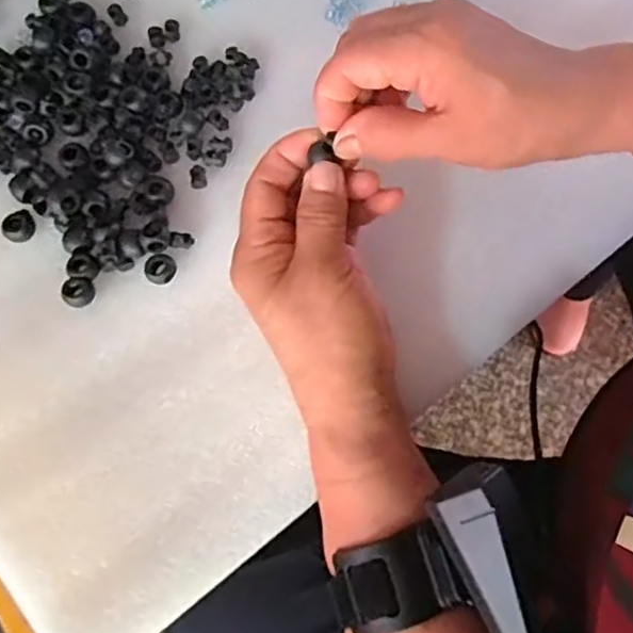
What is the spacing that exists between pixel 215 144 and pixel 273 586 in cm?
23.8

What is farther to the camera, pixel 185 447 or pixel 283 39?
pixel 283 39

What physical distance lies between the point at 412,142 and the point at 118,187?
0.577 feet

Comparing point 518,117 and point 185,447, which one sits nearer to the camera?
point 518,117

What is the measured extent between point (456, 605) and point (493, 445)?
0.56 metres

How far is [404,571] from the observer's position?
11.23 inches

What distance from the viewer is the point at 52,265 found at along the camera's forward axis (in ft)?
1.22

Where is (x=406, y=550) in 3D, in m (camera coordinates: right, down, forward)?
(0.040, 0.096, 0.288)

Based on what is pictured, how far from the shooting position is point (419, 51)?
0.831 feet

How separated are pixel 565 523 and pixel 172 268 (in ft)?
0.77

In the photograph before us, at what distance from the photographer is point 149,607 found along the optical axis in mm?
332

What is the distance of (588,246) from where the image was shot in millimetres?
349

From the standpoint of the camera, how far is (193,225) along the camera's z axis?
1.211 ft

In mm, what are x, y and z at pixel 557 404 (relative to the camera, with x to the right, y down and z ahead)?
(306, 105, 818)

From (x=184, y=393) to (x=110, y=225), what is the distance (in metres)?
0.10

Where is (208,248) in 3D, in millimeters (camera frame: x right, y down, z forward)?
(-56, -39, 367)

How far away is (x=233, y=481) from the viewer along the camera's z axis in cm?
34.7

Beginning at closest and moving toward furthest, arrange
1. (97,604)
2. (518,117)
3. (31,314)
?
(518,117)
(97,604)
(31,314)

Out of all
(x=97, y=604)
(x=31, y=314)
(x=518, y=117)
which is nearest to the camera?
(x=518, y=117)

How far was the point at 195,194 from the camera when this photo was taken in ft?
1.22

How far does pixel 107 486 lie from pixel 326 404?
0.12 meters

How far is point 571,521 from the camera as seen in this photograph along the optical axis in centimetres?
31.2
